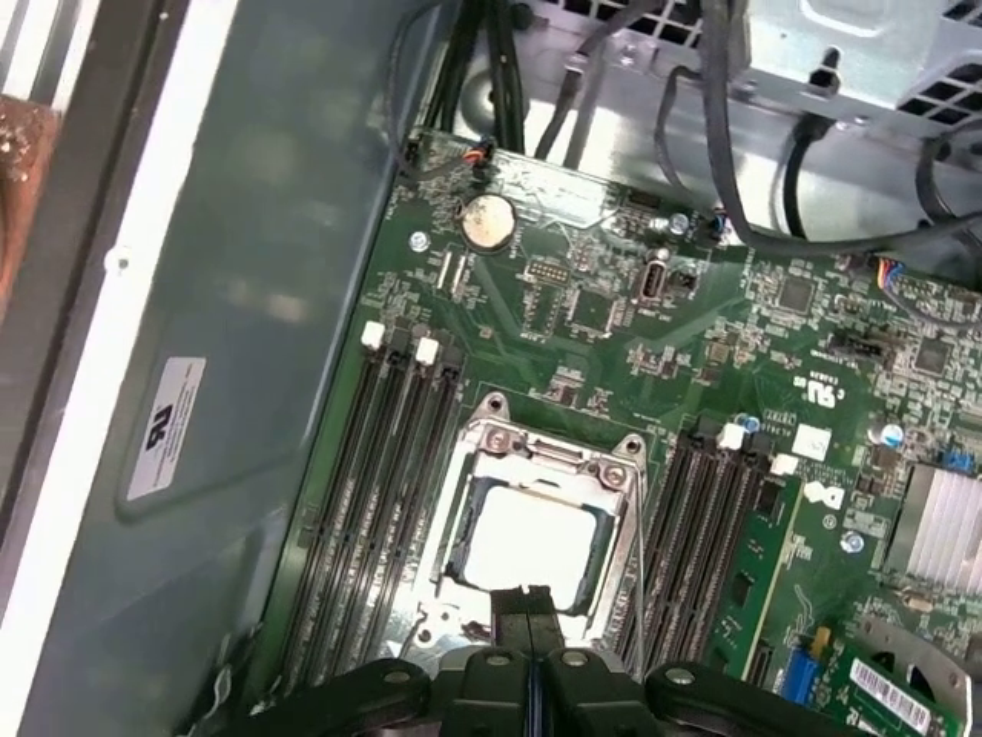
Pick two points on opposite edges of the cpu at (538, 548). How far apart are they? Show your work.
Physical size ≈ 4.4 cm
Endpoints: (473, 532), (588, 561)
Size in the image = sqrt((588 - 473)^2 + (561 - 532)^2) = 119 px
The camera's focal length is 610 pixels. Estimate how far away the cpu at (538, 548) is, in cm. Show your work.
Distance from the camera = focal length * physical size / size in the image = 610 * 4.4 / 119 = 22.6 cm
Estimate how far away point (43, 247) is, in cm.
8.6
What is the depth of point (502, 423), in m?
0.23
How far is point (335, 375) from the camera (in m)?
0.24
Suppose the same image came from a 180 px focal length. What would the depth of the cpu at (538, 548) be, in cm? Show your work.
Distance from the camera = focal length * physical size / size in the image = 180 * 4.4 / 119 = 6.7 cm
